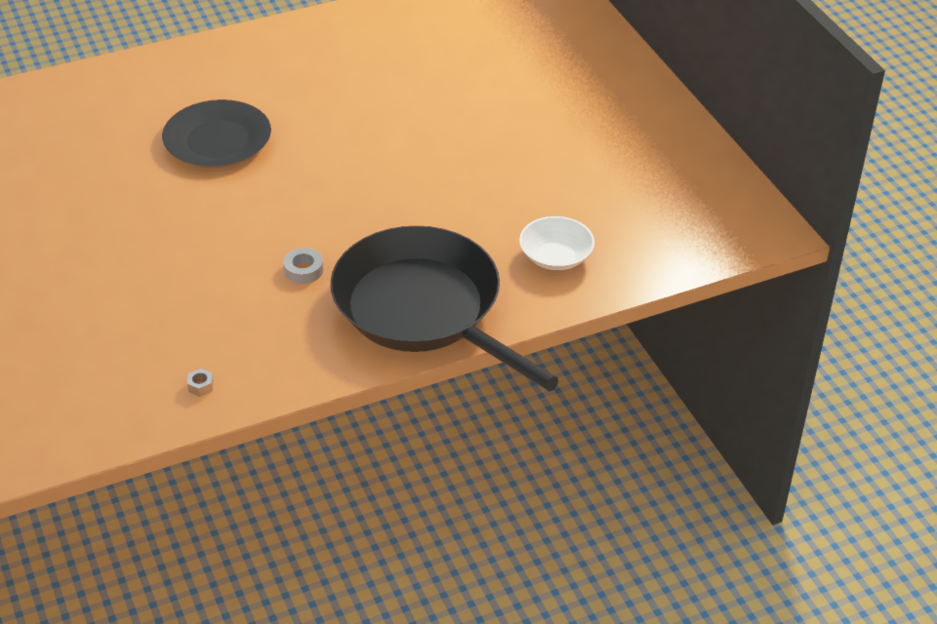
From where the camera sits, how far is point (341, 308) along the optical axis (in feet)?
7.407

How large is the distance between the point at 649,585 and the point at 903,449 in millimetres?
583

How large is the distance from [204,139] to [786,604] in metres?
1.239

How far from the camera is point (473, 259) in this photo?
235.5 centimetres

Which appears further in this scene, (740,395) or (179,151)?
(740,395)

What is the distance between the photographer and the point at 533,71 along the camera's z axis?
273.5 centimetres

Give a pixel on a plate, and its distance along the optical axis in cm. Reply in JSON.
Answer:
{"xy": [216, 133], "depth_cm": 260.1}

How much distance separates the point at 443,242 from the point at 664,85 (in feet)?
1.854

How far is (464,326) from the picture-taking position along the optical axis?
2.289 meters

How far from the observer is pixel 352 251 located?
7.697 feet

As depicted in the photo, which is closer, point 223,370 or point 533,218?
point 223,370

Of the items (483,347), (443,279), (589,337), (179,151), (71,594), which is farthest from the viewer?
(589,337)

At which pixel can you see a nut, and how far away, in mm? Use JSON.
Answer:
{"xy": [199, 377], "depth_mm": 2208}

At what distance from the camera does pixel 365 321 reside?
2.294m

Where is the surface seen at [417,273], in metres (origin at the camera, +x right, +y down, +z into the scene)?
(-0.075, -0.056, 2.367)

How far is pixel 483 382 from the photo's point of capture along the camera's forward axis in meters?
3.112

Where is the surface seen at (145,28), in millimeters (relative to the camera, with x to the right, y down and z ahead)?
(-786, -691, 3955)

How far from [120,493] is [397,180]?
831 mm

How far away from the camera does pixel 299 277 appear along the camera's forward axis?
2346 mm
